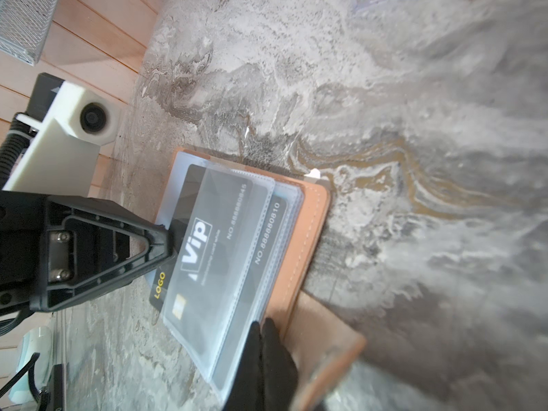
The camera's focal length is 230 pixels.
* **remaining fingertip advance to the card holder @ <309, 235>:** 15 mm
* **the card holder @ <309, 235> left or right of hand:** Right
